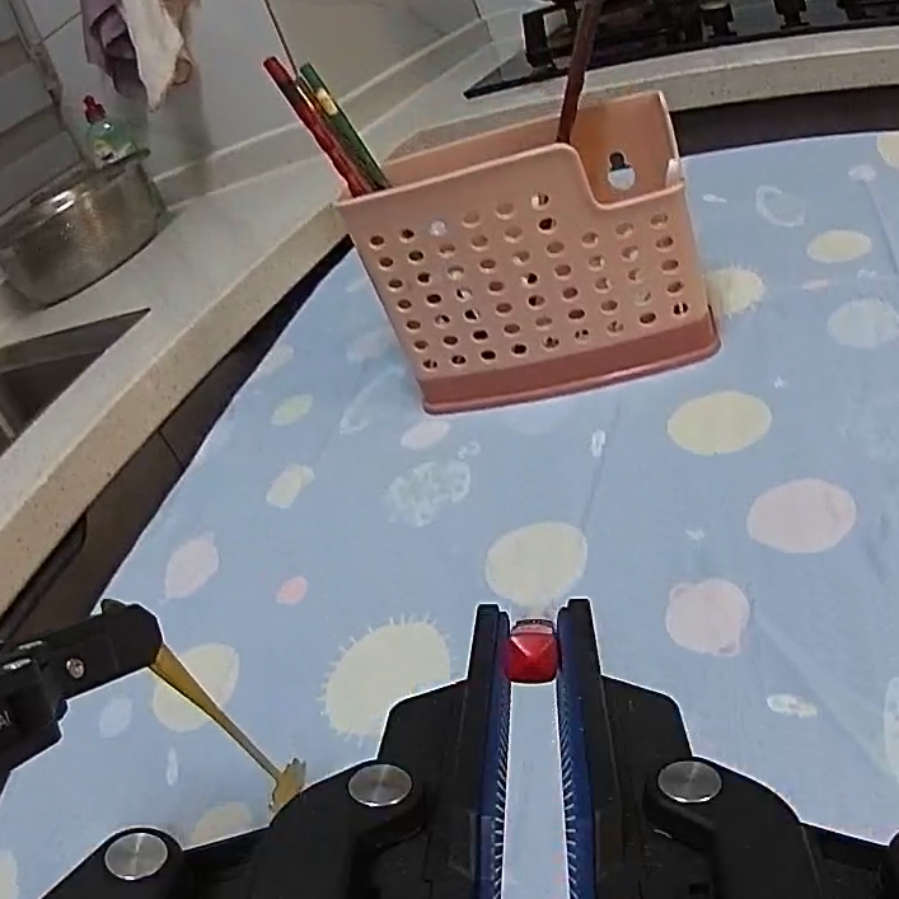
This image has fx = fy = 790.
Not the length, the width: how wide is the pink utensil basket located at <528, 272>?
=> ~7.0 in
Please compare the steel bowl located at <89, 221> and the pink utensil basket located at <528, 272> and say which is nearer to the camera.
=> the pink utensil basket
